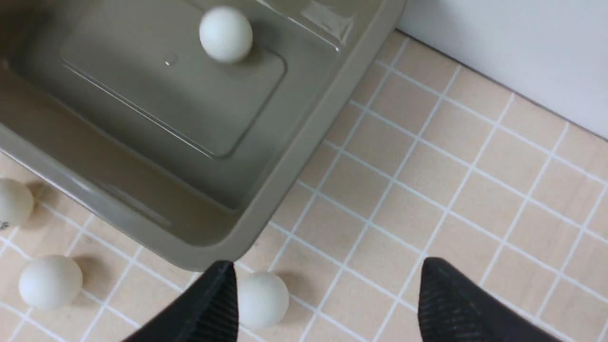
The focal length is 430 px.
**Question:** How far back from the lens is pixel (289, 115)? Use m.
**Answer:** Roughly 0.345 m

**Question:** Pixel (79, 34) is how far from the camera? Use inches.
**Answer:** Roughly 14.2 in

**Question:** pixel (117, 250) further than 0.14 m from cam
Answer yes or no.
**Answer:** Yes

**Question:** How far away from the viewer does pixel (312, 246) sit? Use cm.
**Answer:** Roughly 33.4 cm

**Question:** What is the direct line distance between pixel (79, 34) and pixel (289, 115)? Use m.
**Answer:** Roughly 0.189 m

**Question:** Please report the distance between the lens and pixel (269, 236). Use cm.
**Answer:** Roughly 33.6 cm

